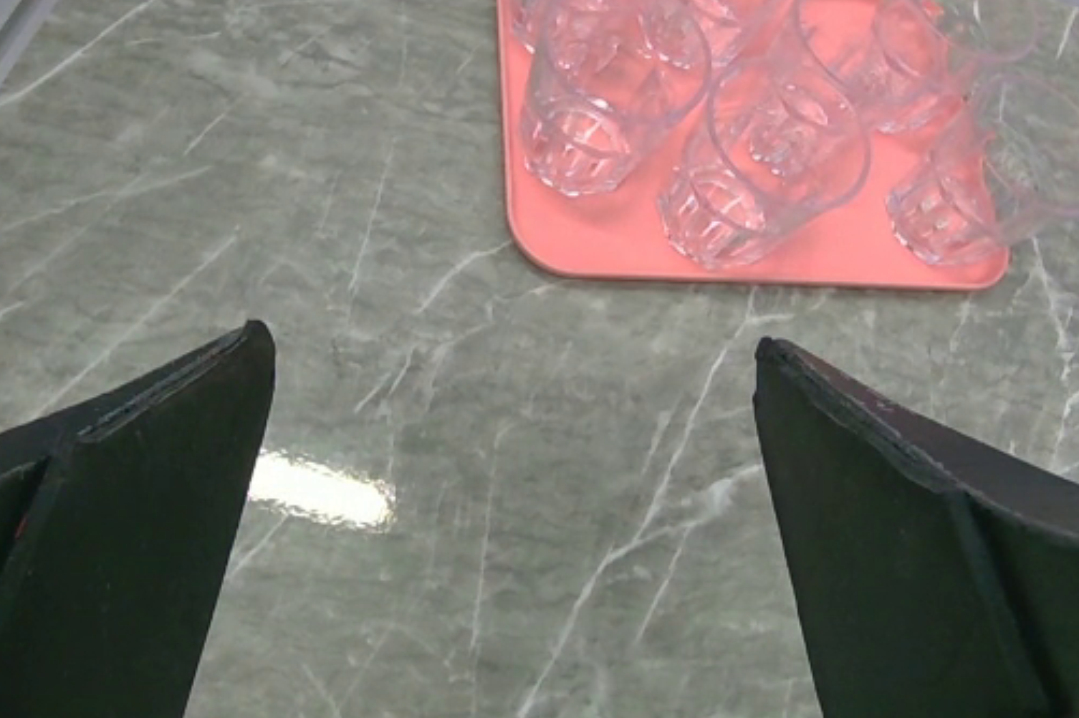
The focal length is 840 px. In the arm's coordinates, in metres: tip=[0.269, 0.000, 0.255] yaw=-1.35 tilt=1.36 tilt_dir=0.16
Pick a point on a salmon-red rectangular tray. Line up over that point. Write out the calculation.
Salmon-red rectangular tray: pixel (594, 237)
Where the gripper would land: (383, 539)
Gap right in the image ~ 0.094 m
Gap up in the image ~ 0.156 m
Image right, in the arm's axes = (cos(yaw), sin(yaw)) = (cos(-1.35), sin(-1.35)) = (0.219, -0.976)
Image up, in the arm's axes = (-sin(yaw), cos(yaw)) = (0.976, 0.219)
Move = gap right * image right + gap up * image up = 0.094 * (0.219, -0.976) + 0.156 * (0.976, 0.219) = (0.173, -0.058) m
New position = tip + move = (0.269, 0.000) + (0.173, -0.058) = (0.442, -0.058) m
Distance to move = sqrt(0.173**2 + (-0.058)**2) = 0.182 m
Lined up already (within 0.02 m)? 0.182 >= 0.02, so no
